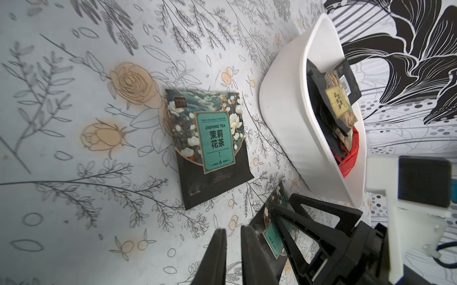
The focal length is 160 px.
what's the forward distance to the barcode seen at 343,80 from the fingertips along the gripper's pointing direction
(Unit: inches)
8.0 inches.
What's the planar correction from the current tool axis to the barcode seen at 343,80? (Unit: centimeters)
17.5 centimeters to the right, 5.7 centimeters up.
